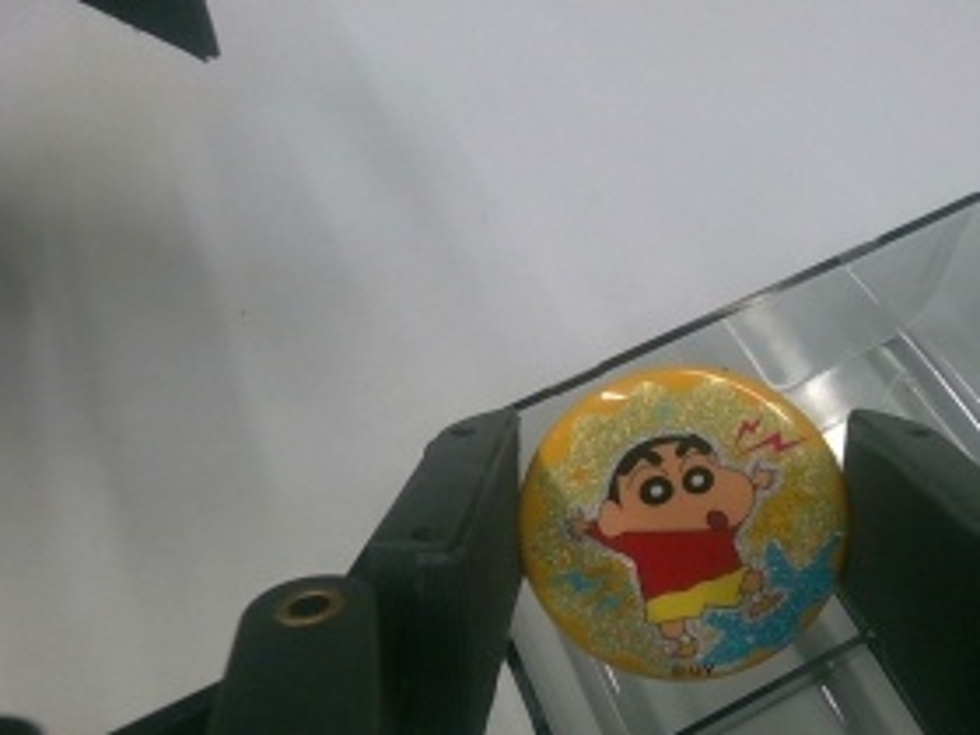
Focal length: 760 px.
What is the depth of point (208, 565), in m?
0.178
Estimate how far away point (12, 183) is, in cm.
24.2
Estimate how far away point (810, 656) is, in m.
0.155
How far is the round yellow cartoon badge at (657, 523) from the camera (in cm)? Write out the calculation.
Physical span: about 3.6 cm
Edges: (523, 523), (845, 523)
Apparent span = 845 - 523 = 322 px
Depth = focal length * physical span / apparent span = 760 * 3.6 / 322 = 8.5 cm
